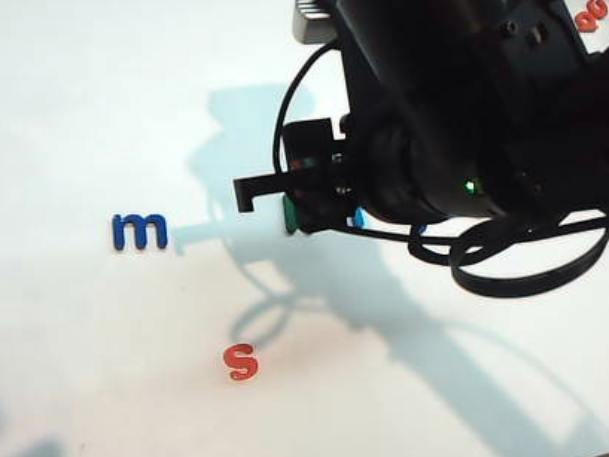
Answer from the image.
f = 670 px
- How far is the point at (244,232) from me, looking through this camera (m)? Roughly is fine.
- about 0.48 m
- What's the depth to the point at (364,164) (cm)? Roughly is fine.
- about 32 cm
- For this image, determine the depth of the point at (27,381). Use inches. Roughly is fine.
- about 16 in
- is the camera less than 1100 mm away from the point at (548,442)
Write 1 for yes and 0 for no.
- 1
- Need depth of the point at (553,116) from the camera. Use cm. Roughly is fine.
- about 21 cm
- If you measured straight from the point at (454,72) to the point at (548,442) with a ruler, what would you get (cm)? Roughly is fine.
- about 37 cm
